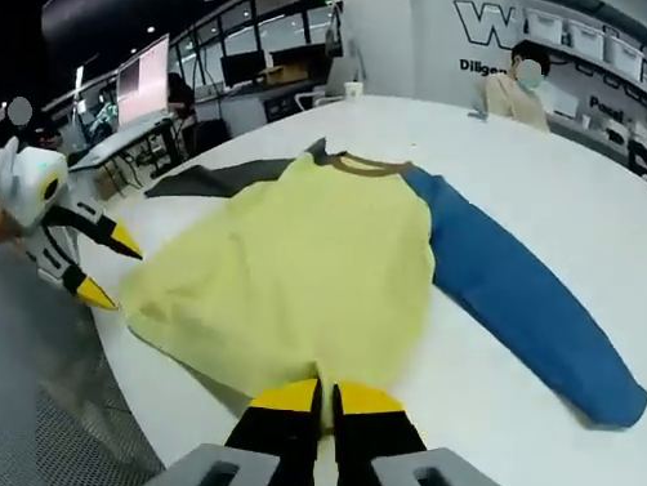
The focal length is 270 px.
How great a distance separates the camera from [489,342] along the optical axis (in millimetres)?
177

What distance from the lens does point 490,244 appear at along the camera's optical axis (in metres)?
0.26

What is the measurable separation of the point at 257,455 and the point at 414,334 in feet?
0.53

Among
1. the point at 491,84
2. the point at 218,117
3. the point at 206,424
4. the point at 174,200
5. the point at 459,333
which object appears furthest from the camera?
the point at 218,117

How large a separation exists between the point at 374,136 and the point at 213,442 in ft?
2.05

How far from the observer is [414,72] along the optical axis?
2.10 m

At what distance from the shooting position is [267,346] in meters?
0.18

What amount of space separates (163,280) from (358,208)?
0.25m

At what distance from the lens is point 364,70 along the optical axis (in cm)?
229.6

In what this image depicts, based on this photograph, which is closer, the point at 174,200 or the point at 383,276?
the point at 383,276

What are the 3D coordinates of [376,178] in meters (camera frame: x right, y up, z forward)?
(0.078, 0.095, 0.386)

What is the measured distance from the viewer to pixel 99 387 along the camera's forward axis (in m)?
0.16

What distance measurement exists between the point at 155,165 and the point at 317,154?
3.59 metres

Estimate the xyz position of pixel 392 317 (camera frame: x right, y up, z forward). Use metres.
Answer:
(0.053, -0.057, 0.198)

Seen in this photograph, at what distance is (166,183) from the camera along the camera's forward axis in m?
0.51

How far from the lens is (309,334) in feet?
0.63

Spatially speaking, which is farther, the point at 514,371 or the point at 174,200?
the point at 174,200

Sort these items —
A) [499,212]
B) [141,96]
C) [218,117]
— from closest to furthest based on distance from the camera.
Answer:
[499,212] < [141,96] < [218,117]

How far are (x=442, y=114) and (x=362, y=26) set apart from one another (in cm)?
207.2

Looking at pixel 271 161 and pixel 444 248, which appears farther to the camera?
pixel 271 161

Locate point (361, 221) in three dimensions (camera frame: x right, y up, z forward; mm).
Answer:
(43, 25, 306)

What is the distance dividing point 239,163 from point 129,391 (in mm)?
485

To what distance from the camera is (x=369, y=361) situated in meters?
0.17
